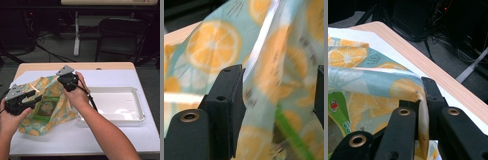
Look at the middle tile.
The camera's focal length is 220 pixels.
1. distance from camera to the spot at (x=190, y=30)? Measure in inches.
19.9
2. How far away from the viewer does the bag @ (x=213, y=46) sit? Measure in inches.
7.6
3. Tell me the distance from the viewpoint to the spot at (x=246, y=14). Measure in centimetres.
19.0
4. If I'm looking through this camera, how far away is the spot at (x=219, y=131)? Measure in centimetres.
8.1
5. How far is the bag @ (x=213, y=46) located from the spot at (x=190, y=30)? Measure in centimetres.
33.6
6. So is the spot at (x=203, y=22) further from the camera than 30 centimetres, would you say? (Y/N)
N.
